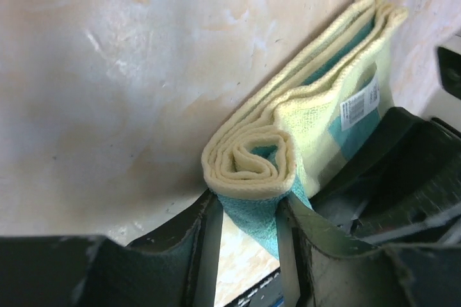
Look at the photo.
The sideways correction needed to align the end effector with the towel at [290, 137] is 1.9 centimetres to the right.
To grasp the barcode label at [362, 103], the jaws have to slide right.
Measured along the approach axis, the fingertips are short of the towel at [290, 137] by 0.7 centimetres.
